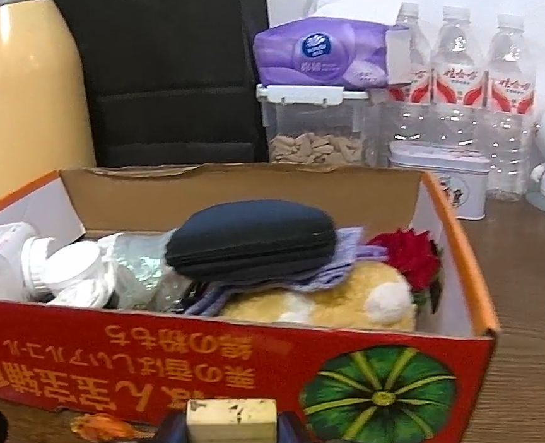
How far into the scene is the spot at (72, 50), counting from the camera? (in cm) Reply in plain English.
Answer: Looking through the camera, the spot at (72, 50) is about 44.6 centimeters away.
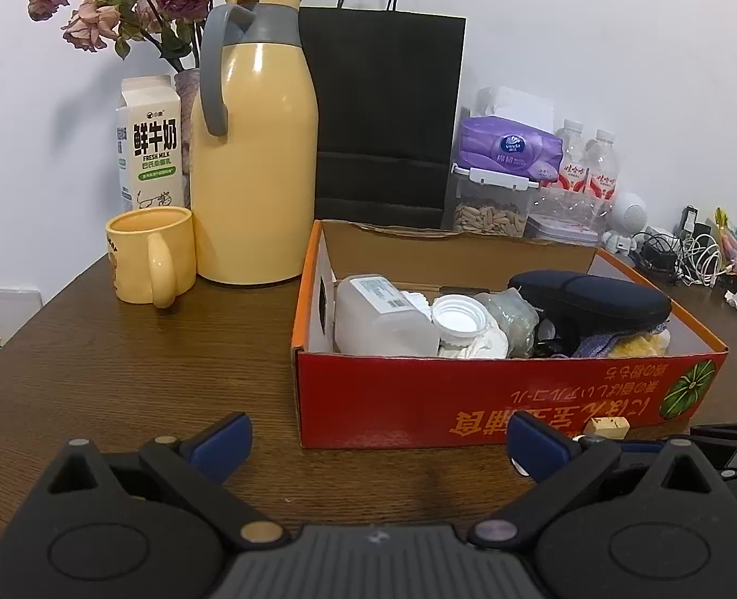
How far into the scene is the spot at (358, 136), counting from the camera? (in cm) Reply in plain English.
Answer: Looking through the camera, the spot at (358, 136) is about 49.0 centimeters away.
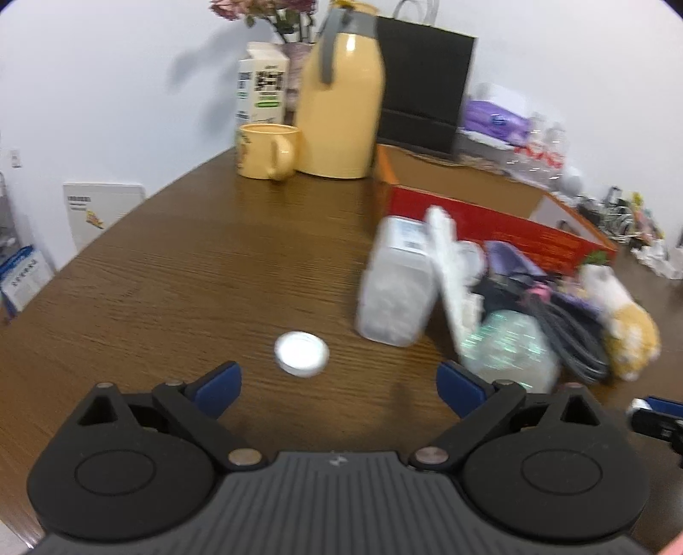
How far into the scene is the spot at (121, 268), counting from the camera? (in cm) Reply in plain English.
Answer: Looking through the camera, the spot at (121, 268) is about 24.7 centimeters away.
